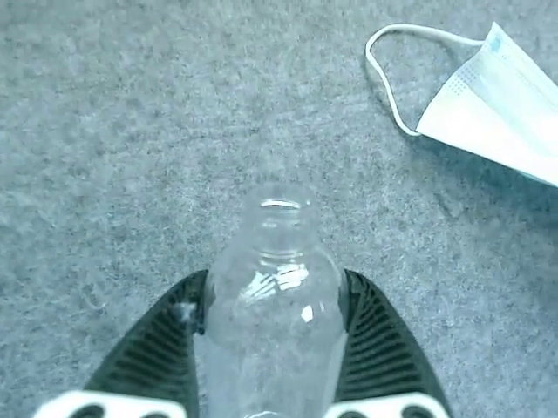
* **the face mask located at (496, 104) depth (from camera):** 24.0 cm.
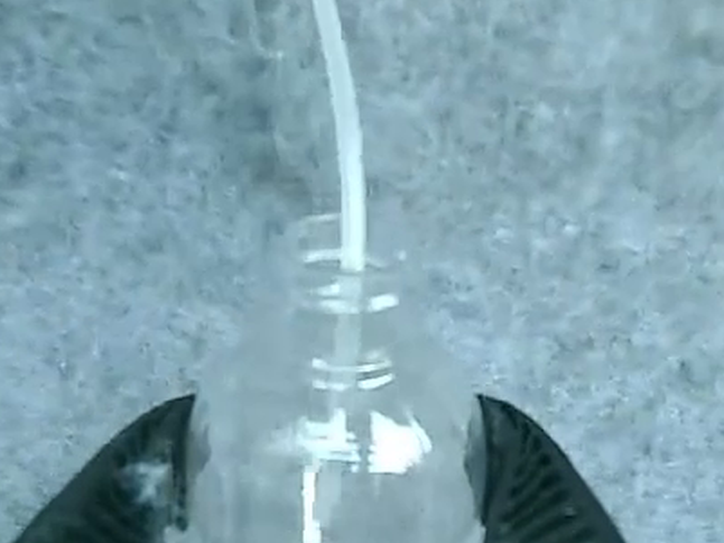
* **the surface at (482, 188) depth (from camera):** 17.2 cm.
